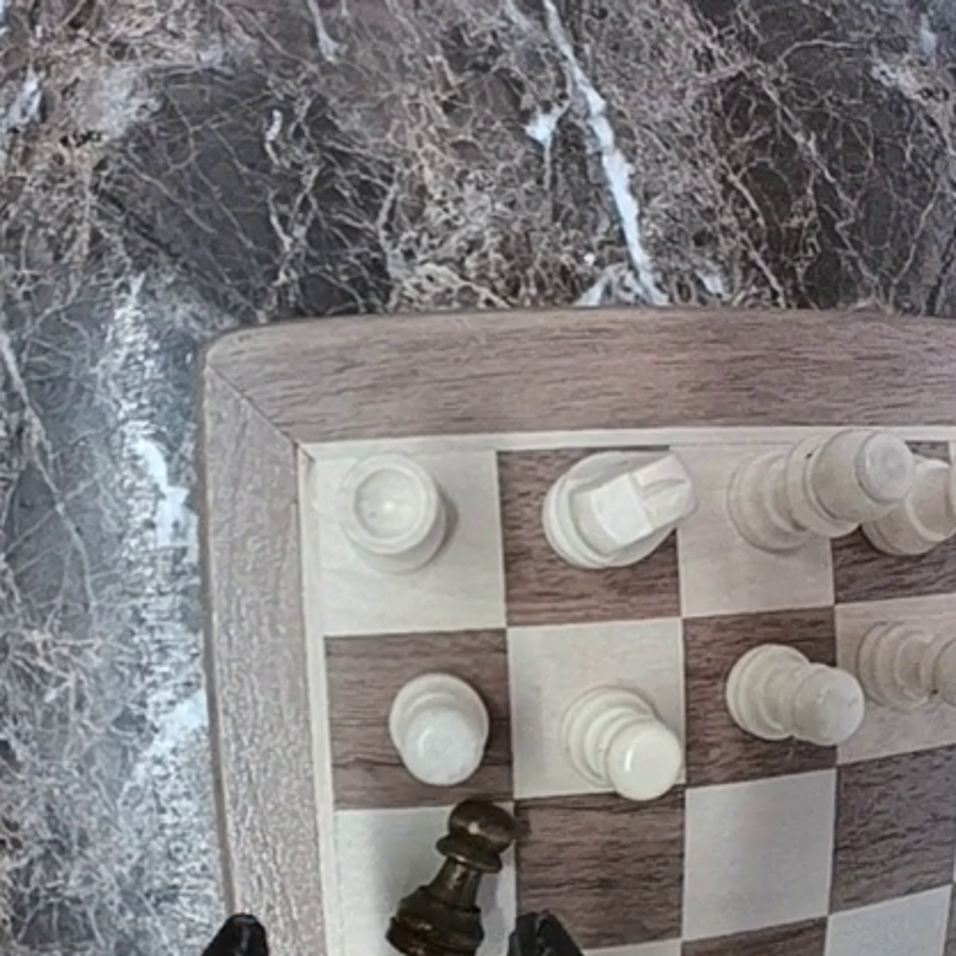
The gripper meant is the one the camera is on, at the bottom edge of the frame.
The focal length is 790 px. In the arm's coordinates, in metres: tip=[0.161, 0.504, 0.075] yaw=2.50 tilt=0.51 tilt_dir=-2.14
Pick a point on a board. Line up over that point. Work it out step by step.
Board: at (899, 892)
Going straight down, the gripper lands at: (398, 866)
Error right in the image ≈ 0.099 m
Error up in the image ≈ -0.014 m
Image right, in the arm's axes = (cos(yaw), sin(yaw)) = (cos(2.50), sin(2.50)) = (-0.801, 0.598)
Image up, in the arm's axes = (-sin(yaw), cos(yaw)) = (-0.598, -0.801)
Move = error right × image right + error up × image up = 0.099 × (-0.801, 0.598) + (-0.014) × (-0.598, -0.801) = (-0.071, 0.070) m
Goal = tip + move = (0.161, 0.504) + (-0.071, 0.070) = (0.090, 0.574) m
Distance to move = √((-0.071)² + 0.070²) = 0.100 m
Lined up to begin with (within 0.02 m)? 0.100 ≥ 0.02, so no
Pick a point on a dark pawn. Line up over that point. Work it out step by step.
Dark pawn: at (436, 927)
Going straight down, the gripper lands at: (398, 866)
Error right in the image ≈ 0.007 m
Error up in the image ≈ -0.009 m
Image right, in the arm's axes = (cos(yaw), sin(yaw)) = (cos(2.50), sin(2.50)) = (-0.801, 0.598)
Image up, in the arm's axes = (-sin(yaw), cos(yaw)) = (-0.598, -0.801)
Move = error right × image right + error up × image up = 0.007 × (-0.801, 0.598) + (-0.009) × (-0.598, -0.801) = (0.000, 0.011) m
Goal = tip + move = (0.161, 0.504) + (0.000, 0.011) = (0.161, 0.515) m
Distance to move = √(0.000² + 0.011²) = 0.011 m
Lined up to begin with (within 0.02 m)? 0.011 < 0.02, so yes
